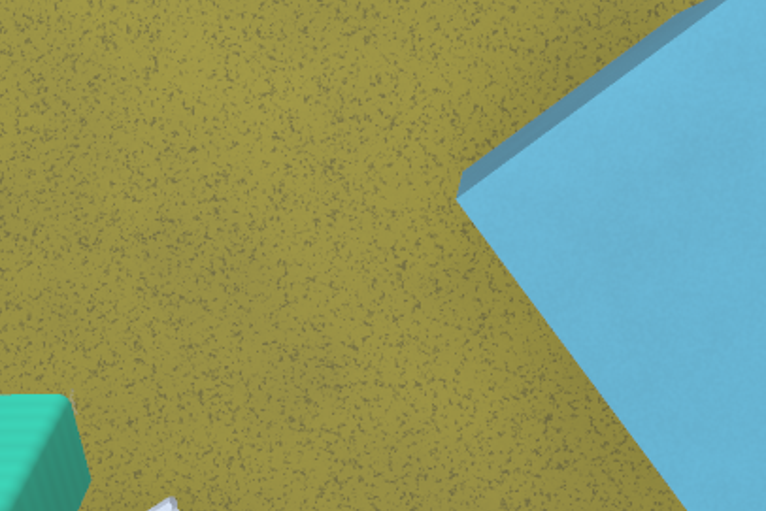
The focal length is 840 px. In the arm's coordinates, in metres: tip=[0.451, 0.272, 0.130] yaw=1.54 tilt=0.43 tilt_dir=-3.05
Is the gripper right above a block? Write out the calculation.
Block: pixel (755, 272)
Where the gripper would land: (458, 267)
Error right in the image ≈ 0.049 m
Error up in the image ≈ 0.012 m
Image right, in the arm's axes = (cos(yaw), sin(yaw)) = (cos(1.54), sin(1.54)) = (0.031, 1.000)
Image up, in the arm's axes = (-sin(yaw), cos(yaw)) = (-1.000, 0.031)
Move = error right × image right + error up × image up = 0.049 × (0.031, 1.000) + 0.012 × (-1.000, 0.031) = (-0.010, 0.049) m
Goal = tip + move = (0.451, 0.272) + (-0.010, 0.049) = (0.441, 0.321) m
Length of the move = √((-0.010)² + 0.049²) = 0.050 m
Lined up (within 0.02 m)? 0.050 ≥ 0.02, so no
